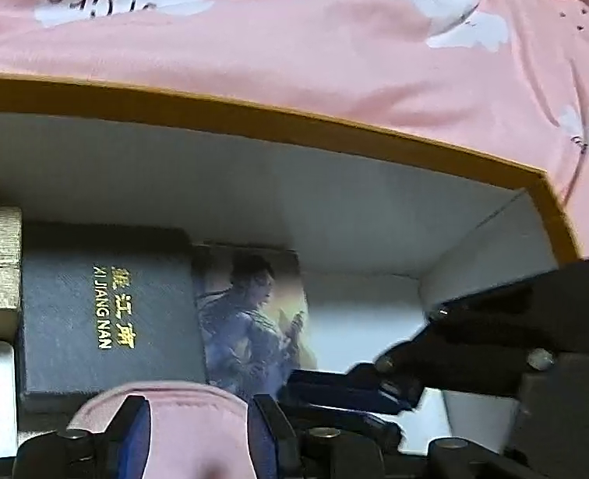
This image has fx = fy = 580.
<question>Tell me which of pixel column 189, row 68 and pixel column 293, row 224 sits nearer to the lens.</question>
<answer>pixel column 293, row 224</answer>
<question>Tell me which of pixel column 375, row 78 and pixel column 7, row 237 sits nearer to the lens.</question>
<answer>pixel column 7, row 237</answer>
<question>Tell me which of pixel column 335, row 270 and pixel column 247, row 317 sits nearer to the lens.</question>
<answer>pixel column 247, row 317</answer>
<question>Please estimate how far pixel column 510, row 235 lies from pixel column 293, row 224. Report lengths in centimeters. Leave out the unit.</question>
<answer>11.6</answer>
<question>depth from camera for pixel column 510, row 235
Report lengths in centimeters. Leave out the unit.</question>
<answer>28.8</answer>
<question>Find the distance between pixel column 189, row 68 and pixel column 7, row 237. Report lengths in centimeters. Leave out the unit.</question>
<answer>17.5</answer>
<question>distance pixel column 335, row 270 and pixel column 247, row 317
Report lengths in centimeters. Leave out the unit.</question>
<answer>7.4</answer>
